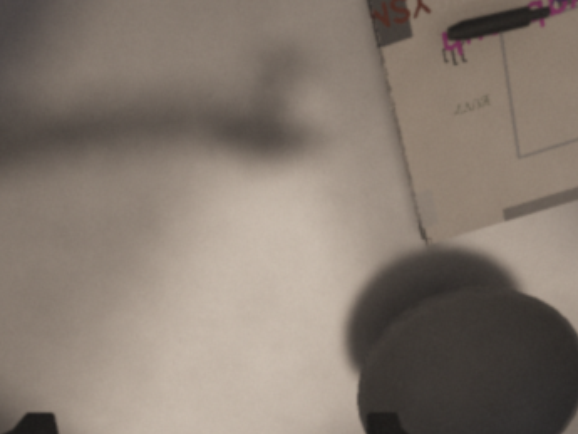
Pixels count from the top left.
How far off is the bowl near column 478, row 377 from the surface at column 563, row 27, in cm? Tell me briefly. ~22.2 centimetres
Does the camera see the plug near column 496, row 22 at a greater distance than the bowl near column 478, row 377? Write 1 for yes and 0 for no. 0
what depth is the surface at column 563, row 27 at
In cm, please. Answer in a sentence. It's about 28.4 centimetres away.
